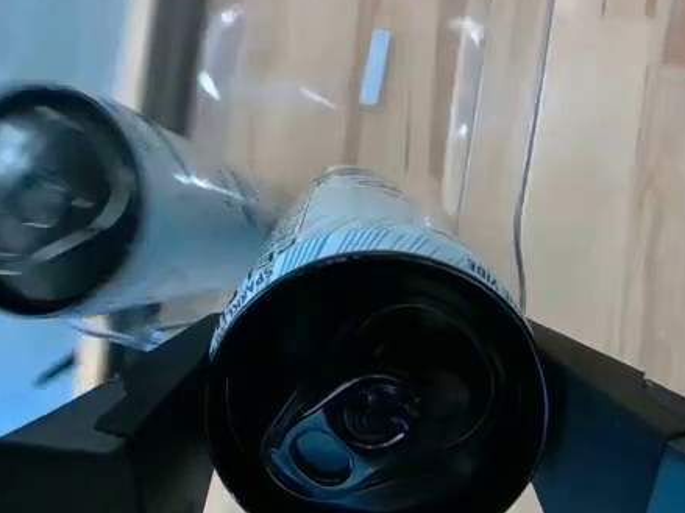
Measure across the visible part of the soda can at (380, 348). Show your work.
Actual span ≈ 4.9 cm
Opposite edges: (209, 348), (534, 348)
Apparent span = 534 − 209 = 325 px
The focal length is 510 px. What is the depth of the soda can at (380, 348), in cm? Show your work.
Distance = focal length × actual span / apparent span = 510 × 4.9 / 325 = 7.7 cm
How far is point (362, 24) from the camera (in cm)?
26.0
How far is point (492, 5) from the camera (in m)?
0.250
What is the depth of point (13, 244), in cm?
11.2
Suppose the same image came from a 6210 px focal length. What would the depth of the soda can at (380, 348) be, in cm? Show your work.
Distance = focal length × actual span / apparent span = 6210 × 4.9 / 325 = 93.6 cm
